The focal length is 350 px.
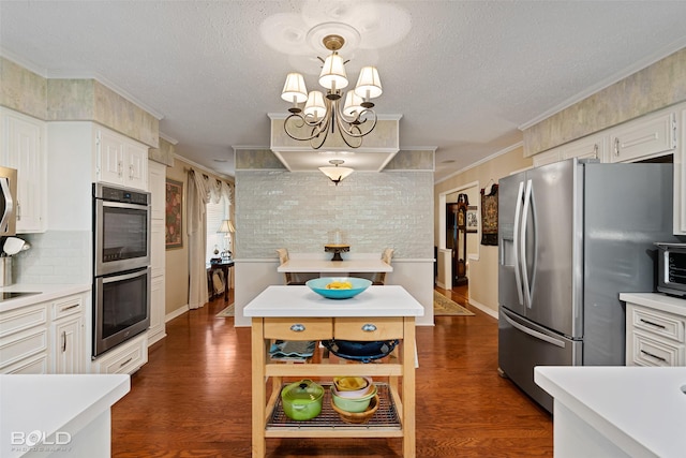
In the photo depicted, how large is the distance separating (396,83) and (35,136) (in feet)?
8.83

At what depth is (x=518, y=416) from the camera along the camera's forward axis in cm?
244

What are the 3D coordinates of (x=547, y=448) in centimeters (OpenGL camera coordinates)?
(120, -129, -207)

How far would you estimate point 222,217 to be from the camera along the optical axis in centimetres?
751

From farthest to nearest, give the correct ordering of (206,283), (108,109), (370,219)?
(206,283), (370,219), (108,109)

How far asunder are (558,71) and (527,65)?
286 millimetres

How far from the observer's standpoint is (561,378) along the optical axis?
92 centimetres

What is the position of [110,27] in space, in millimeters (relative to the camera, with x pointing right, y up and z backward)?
(-1330, 1155, -2016)

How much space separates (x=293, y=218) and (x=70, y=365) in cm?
300

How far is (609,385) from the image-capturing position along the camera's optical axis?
0.86m

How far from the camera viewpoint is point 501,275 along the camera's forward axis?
10.2ft

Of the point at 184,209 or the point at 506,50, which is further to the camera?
the point at 184,209

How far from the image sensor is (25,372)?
81.9 inches

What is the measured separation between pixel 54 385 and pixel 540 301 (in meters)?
2.74

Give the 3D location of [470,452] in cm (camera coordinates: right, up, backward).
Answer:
(74, -130, -205)

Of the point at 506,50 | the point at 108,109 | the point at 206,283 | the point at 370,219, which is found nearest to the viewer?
the point at 506,50

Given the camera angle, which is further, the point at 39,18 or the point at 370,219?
the point at 370,219

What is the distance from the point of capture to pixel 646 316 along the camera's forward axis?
6.93 feet

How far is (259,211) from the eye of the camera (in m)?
4.93

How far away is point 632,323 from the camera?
7.27 ft

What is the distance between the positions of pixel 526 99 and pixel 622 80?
664 mm

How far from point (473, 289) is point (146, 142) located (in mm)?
5342

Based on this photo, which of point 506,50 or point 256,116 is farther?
point 256,116
